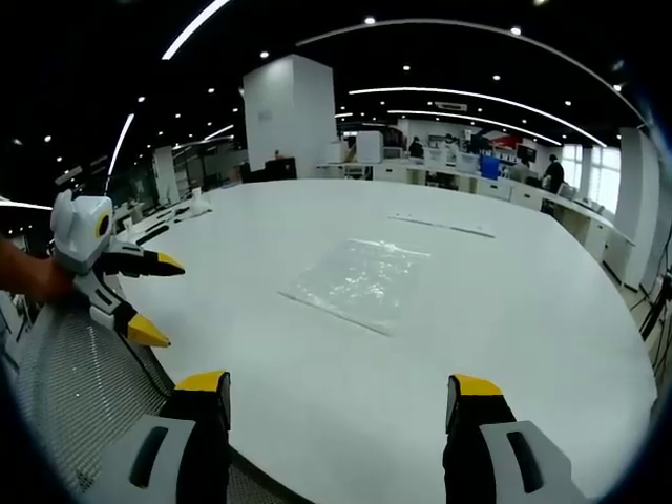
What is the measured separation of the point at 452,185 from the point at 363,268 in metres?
4.354

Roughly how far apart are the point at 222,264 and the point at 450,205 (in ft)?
2.418

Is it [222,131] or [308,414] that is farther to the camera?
[222,131]

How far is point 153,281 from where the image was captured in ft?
1.147

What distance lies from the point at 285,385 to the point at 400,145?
13.777 feet

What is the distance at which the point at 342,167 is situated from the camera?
2.566 m

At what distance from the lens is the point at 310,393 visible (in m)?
0.173

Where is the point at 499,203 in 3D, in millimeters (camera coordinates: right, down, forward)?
(760, -304, 802)

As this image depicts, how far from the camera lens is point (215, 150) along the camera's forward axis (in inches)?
175.96

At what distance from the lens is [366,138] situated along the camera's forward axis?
2.085 metres

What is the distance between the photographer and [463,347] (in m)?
0.201

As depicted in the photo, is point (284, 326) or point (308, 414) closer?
point (308, 414)

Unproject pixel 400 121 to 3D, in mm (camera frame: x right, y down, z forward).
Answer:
(1748, -4033, 4935)

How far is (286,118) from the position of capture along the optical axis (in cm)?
216.0

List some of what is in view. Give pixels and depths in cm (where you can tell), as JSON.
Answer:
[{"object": "thin pale strip", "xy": [440, 225], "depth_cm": 51.7}, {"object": "mesh chair", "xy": [63, 389]}, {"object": "white table", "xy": [504, 315], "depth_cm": 22.9}, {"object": "column", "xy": [289, 116], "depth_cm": 213.6}, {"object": "bag", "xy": [362, 278], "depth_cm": 32.9}]

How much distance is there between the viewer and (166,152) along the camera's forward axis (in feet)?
11.850

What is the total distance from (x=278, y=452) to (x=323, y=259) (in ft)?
1.007

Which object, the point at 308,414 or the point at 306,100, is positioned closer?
the point at 308,414
